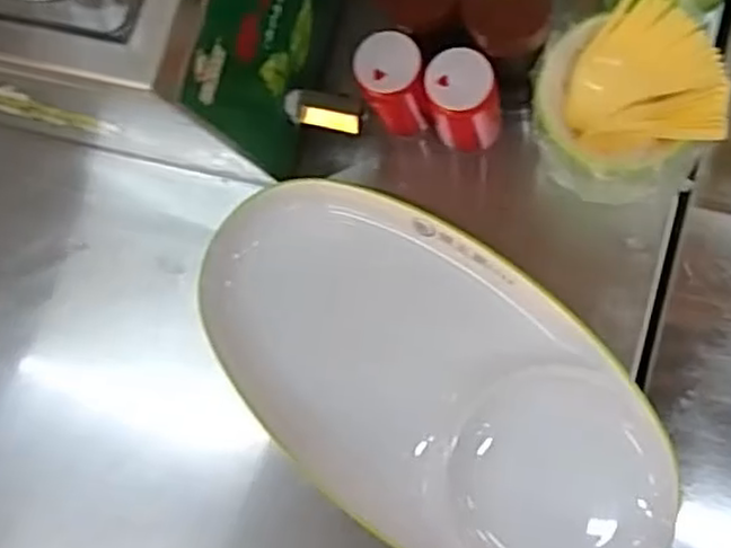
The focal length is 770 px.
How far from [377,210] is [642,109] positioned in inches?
7.81

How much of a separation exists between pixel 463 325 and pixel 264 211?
0.542 feet

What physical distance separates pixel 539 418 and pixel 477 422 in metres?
0.04

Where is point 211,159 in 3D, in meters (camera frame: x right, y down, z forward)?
(-0.114, -0.087, 0.600)

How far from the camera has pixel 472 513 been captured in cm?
52.0

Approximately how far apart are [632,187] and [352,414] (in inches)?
9.71

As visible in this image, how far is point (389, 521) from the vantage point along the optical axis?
53.4 centimetres

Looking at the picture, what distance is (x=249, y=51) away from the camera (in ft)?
1.59

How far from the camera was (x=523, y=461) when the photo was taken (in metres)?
0.52

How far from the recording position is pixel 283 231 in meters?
0.57

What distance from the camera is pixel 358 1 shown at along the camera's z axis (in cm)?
63.7

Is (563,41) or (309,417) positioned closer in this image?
(563,41)

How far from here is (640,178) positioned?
475 millimetres

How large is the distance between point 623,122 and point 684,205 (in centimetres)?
8.6

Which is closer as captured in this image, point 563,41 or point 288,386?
point 563,41

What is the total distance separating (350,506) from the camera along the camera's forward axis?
0.54 m

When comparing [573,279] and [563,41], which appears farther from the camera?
[573,279]

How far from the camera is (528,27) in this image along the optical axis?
1.571 feet

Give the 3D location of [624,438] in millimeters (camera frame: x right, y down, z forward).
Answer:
(171, 108, 503)

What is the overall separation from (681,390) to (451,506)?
17.9 cm

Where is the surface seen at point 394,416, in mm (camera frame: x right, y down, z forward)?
(22, 98, 547)
